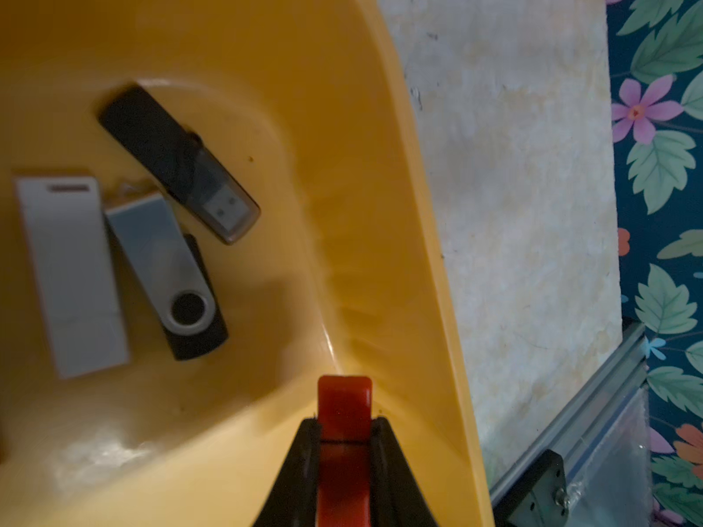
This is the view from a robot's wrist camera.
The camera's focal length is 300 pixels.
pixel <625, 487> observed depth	35.0 cm
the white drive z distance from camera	8.8 cm
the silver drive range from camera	9.7 cm
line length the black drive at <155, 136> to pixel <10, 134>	3.7 cm
